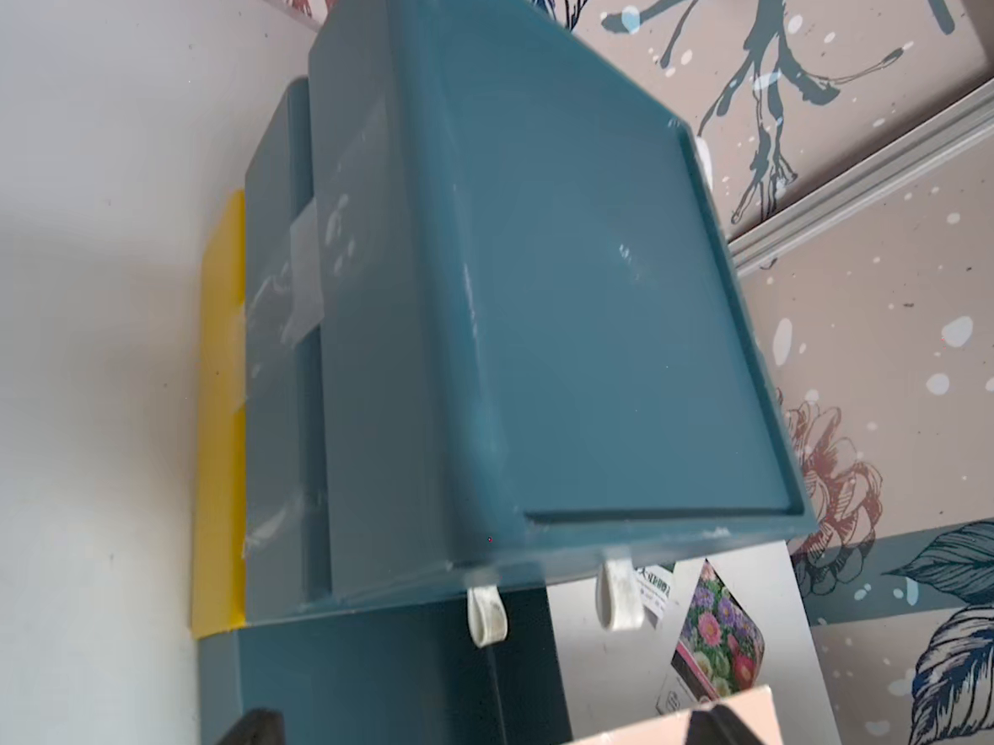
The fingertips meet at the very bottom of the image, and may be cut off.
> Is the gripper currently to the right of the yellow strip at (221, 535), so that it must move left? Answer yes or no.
Yes
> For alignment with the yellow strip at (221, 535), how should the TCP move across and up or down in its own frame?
Left 0.119 metres, down 0.072 metres
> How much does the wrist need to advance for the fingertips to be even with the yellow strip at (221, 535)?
0.137 metres
